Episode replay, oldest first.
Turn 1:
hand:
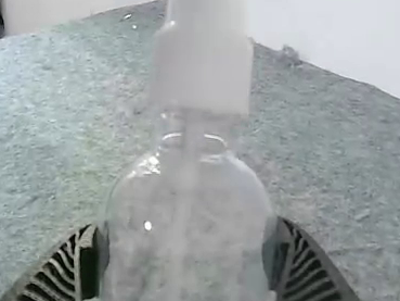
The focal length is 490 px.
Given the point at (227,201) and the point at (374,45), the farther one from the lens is the point at (374,45).
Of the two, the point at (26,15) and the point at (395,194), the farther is the point at (26,15).
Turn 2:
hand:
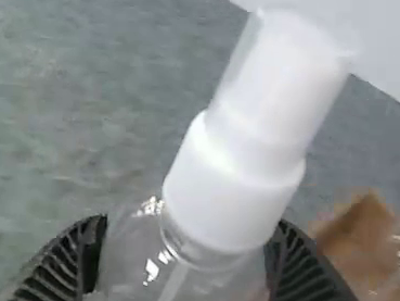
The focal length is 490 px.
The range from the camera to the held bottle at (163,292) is 12 cm.
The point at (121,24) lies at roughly 52 cm from the camera.
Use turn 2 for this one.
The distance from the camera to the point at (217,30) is 54 cm.
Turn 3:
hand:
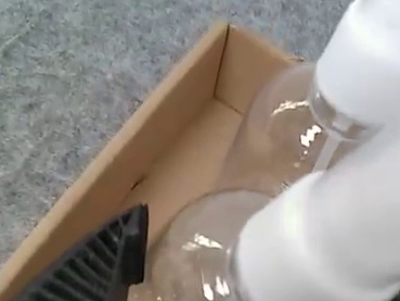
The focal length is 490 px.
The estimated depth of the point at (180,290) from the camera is 12 cm.
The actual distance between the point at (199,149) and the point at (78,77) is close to 9 cm.
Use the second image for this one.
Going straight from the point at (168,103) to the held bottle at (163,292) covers 35 cm.
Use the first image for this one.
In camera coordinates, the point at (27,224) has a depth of 35 cm.
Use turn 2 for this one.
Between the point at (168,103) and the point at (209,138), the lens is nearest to the point at (209,138).
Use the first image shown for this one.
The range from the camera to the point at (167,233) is 12 cm.
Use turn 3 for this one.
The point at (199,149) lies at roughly 29 cm from the camera.
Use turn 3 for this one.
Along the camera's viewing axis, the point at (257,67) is 28 cm out.
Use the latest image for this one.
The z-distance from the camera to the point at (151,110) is 23 cm.
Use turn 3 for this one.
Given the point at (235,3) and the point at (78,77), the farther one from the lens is the point at (235,3).
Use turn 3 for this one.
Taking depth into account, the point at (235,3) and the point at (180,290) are 27 cm apart.
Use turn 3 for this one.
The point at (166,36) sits 33 cm from the camera.
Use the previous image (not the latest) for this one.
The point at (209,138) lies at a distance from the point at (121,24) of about 44 cm.
